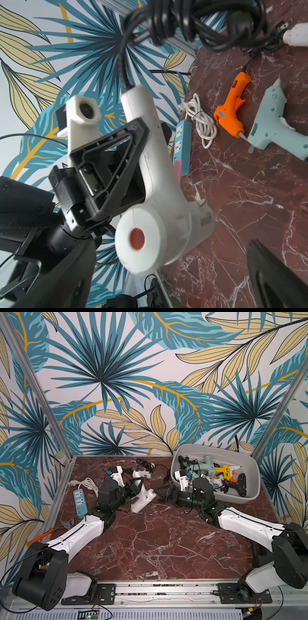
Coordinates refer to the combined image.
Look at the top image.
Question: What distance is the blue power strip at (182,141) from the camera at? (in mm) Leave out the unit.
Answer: 510

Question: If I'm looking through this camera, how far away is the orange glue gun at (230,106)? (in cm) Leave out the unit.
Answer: 36.1

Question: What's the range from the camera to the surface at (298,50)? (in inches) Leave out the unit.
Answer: 10.5

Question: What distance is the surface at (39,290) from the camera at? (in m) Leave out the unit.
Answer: 0.067

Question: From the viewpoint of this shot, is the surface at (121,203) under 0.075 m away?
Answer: No.

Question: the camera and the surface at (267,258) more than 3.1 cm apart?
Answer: Yes.

